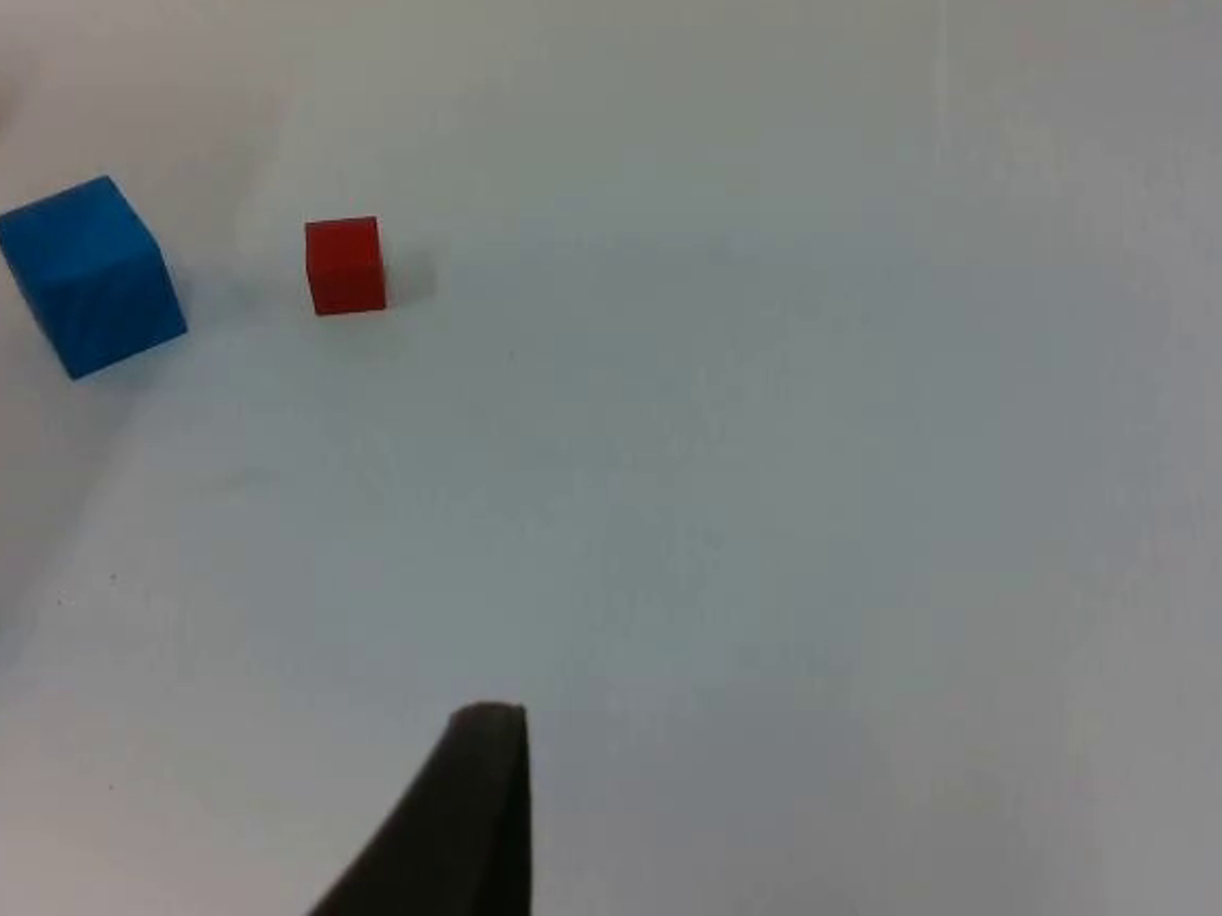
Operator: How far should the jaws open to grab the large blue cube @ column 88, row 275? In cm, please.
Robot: 5.1cm
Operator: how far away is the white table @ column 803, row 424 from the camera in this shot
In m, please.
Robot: 0.515m
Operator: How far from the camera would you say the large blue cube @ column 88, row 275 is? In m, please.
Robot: 0.493m
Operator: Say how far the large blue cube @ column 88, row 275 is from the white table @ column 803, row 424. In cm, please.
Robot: 27.9cm
